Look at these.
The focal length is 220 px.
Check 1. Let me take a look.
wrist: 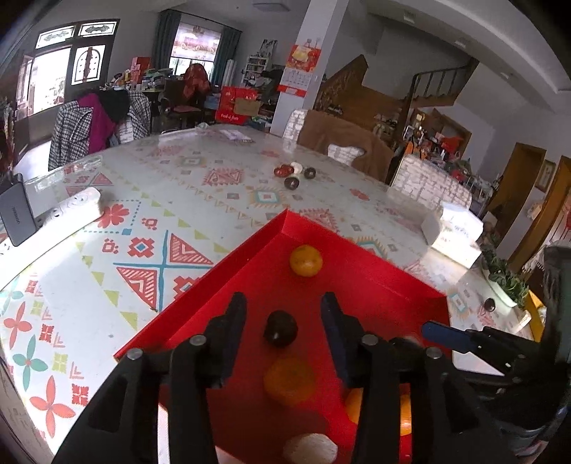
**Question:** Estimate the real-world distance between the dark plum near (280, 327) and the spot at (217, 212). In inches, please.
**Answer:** roughly 7.1 inches

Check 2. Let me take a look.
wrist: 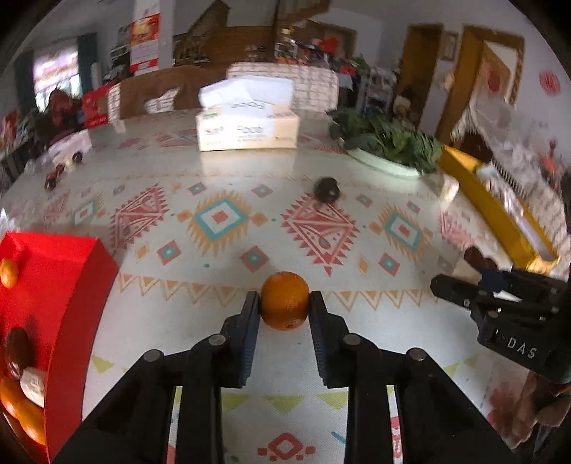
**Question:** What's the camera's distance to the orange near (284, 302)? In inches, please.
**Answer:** roughly 4.1 inches

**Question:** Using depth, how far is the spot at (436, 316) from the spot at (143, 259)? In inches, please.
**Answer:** roughly 9.3 inches

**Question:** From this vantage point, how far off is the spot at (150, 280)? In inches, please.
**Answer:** roughly 5.4 inches

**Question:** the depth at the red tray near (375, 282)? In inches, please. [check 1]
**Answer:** roughly 9.5 inches

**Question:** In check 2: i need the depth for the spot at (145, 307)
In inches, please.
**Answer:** roughly 4.8 inches

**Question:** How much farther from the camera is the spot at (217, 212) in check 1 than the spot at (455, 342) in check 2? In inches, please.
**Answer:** 6.1 inches

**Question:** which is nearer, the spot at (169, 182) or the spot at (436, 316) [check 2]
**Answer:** the spot at (436, 316)

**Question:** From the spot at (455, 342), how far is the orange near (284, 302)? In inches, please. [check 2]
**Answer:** roughly 5.7 inches

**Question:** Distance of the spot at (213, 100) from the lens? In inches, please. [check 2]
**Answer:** roughly 9.5 inches

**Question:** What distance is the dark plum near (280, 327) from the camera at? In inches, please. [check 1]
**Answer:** roughly 5.8 inches

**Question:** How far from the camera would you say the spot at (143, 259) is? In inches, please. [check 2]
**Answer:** roughly 5.8 inches

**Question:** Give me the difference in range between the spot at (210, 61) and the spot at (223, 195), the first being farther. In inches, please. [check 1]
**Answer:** roughly 141.8 inches

